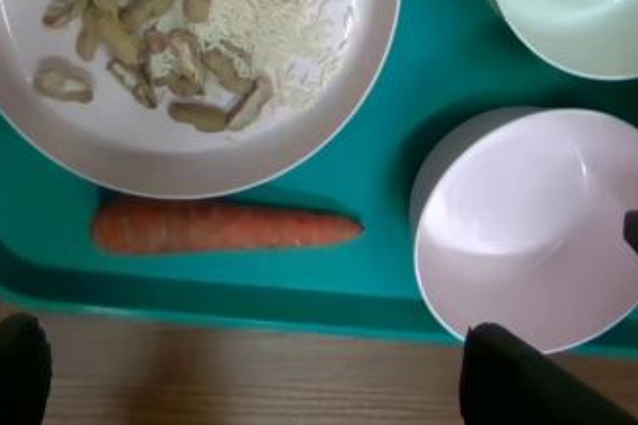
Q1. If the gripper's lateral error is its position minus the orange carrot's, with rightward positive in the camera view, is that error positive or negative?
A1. positive

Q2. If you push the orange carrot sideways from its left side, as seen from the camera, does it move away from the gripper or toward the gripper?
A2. toward the gripper

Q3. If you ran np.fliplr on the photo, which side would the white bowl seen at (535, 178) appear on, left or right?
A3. left

